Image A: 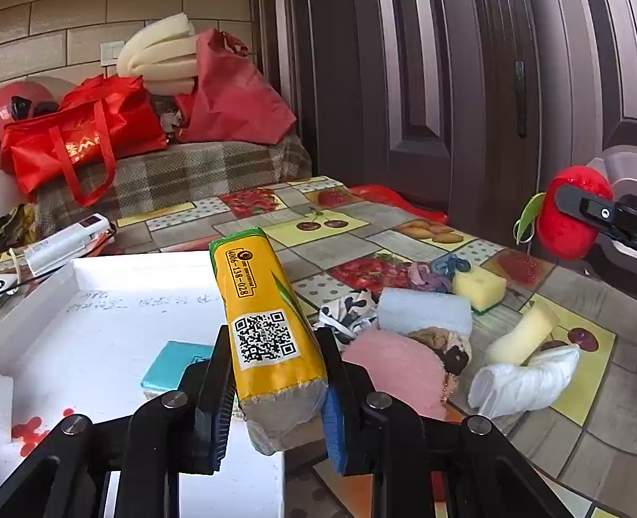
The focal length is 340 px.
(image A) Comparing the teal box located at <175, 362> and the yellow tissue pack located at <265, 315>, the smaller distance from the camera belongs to the yellow tissue pack.
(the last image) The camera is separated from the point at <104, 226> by 17.0 in.
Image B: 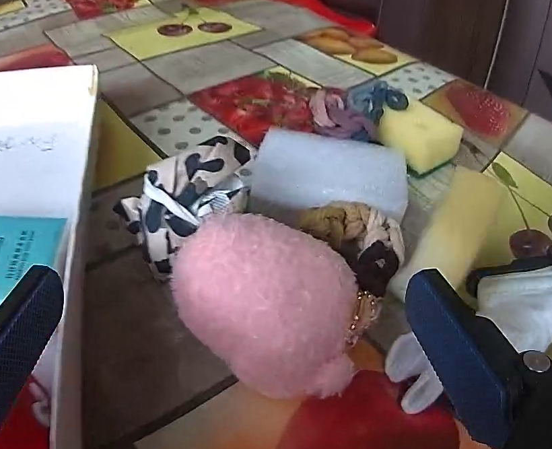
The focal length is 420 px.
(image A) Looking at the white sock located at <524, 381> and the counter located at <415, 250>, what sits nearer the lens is the white sock.
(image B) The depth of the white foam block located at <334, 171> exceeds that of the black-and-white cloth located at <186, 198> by 2.8 in.
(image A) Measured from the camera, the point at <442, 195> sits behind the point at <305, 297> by 19.6 in.
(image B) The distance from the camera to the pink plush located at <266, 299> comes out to 5.2 in.
